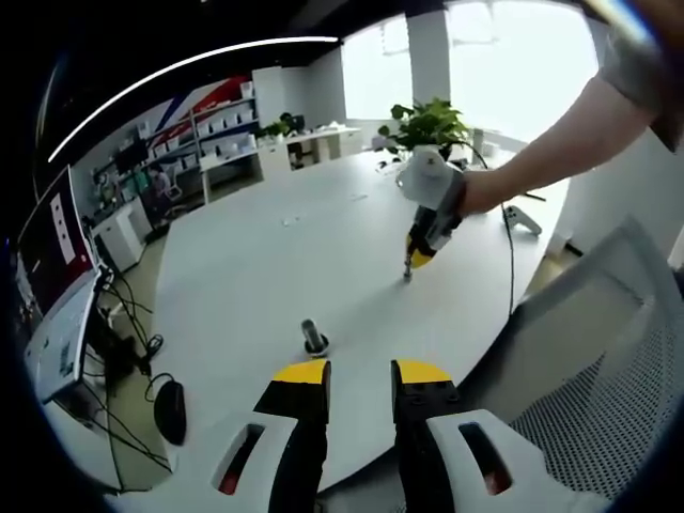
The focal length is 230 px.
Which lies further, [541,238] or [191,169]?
[191,169]

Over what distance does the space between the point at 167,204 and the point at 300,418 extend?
468.6cm

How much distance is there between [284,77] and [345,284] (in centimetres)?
615.2

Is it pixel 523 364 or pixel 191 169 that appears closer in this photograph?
pixel 523 364

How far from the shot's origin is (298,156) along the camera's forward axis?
144.94 inches

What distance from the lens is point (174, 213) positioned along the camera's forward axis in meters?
3.179

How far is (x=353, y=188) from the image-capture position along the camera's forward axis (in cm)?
82.1

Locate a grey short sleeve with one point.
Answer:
[641,75]

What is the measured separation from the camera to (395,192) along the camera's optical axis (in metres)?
0.761

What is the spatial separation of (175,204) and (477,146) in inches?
186.60

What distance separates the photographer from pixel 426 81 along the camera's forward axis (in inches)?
80.91

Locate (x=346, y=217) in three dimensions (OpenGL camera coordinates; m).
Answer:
(-0.029, 0.122, -0.635)

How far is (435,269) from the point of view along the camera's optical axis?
1.417ft

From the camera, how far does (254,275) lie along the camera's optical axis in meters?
0.462

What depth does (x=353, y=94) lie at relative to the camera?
3.512 meters

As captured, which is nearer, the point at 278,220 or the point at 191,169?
the point at 278,220

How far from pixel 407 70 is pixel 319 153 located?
6.548ft

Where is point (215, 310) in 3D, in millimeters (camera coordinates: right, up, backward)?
(-285, -100, -384)
